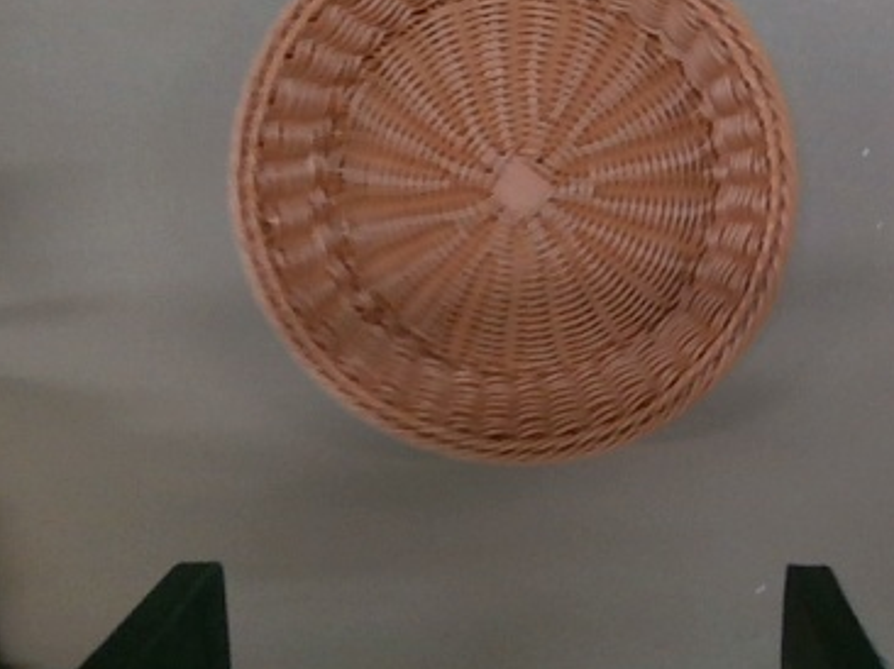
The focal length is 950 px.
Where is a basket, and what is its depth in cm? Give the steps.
Pixel: (514, 142)
Endpoints: (233, 180), (792, 180)
Span in pixels = 792 - 233 = 559 px
Real span ≈ 29.1 cm
Depth = focal length × real span / span in pixels = 950 × 29.1 / 559 = 49.5 cm
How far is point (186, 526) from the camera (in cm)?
59.3
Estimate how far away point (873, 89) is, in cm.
52.9
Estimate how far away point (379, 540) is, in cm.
59.1
